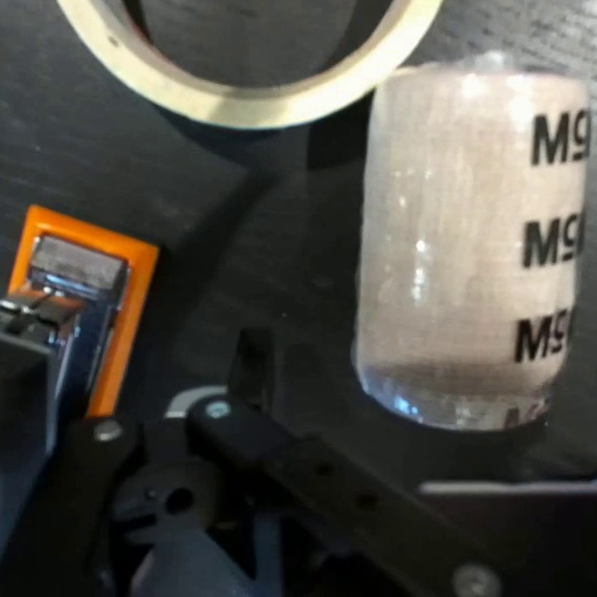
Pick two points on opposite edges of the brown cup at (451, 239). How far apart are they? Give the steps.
Actual size: about 5.0 cm
Edges: (361, 234), (583, 248)
Size in pixels = sqrt((583 - 361)^2 + (248 - 234)^2) = 222 px
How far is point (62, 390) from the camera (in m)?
0.158
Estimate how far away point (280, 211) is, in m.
0.176
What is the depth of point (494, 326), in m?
0.133
